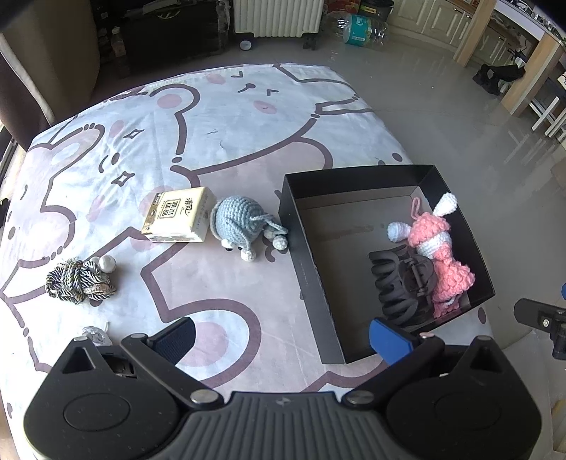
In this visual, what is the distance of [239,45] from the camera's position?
80.3 cm

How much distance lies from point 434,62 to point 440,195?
1.497 meters

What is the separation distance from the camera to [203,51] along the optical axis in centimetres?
71.4

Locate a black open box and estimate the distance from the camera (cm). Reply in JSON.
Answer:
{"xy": [311, 262], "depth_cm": 20.9}

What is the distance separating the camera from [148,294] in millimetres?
249

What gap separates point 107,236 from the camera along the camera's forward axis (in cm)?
26.9

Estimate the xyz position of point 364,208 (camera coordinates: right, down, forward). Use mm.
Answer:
(102, -61, 311)

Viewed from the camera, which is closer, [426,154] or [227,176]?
[227,176]

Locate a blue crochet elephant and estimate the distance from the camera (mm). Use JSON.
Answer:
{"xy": [240, 222], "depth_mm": 238}

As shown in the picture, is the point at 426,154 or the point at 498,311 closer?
the point at 498,311

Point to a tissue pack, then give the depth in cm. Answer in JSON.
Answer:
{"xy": [178, 214], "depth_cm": 24.2}

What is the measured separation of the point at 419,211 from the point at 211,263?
269 mm

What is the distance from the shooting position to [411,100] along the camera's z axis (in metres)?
0.752

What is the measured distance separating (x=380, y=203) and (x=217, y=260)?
0.212 m

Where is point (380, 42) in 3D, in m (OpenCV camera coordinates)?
(0.469, -1.031, 0.878)

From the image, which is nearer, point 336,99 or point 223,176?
point 223,176

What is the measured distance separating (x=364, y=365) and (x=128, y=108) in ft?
1.764

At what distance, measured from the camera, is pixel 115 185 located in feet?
0.975

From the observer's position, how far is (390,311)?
24.7cm

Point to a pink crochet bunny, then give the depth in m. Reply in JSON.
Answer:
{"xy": [442, 255], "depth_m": 0.240}

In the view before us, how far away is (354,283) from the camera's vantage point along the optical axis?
0.890 ft
